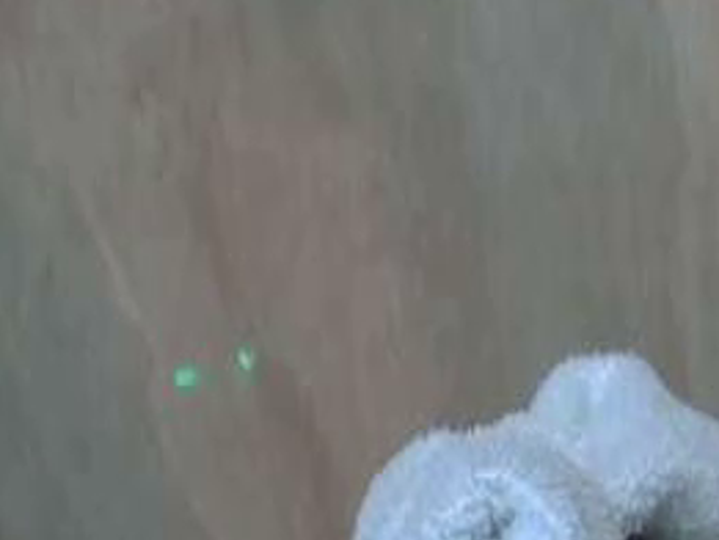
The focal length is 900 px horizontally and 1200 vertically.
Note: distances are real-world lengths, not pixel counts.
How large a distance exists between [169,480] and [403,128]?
19.6cm

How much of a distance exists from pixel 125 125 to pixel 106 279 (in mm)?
62

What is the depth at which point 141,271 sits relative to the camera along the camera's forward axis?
44.5 cm

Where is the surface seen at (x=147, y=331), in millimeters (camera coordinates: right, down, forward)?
(-100, 22, 458)

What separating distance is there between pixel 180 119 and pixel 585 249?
7.56 inches

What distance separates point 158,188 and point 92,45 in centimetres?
5.5

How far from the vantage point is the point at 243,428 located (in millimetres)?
481

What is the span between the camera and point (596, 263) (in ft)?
1.418

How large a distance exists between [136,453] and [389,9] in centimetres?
22.2

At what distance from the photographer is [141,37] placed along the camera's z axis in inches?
15.67

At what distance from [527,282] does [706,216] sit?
0.300 ft

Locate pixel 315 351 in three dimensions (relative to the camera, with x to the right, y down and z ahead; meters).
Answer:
(-0.020, 0.030, 0.460)

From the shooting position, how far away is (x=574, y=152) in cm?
40.9

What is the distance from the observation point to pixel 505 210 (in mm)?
423

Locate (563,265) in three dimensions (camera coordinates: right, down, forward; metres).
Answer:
(0.101, -0.002, 0.434)

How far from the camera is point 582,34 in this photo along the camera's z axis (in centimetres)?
38.6

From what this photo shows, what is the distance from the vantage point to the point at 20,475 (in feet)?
1.594

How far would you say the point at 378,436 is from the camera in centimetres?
48.0
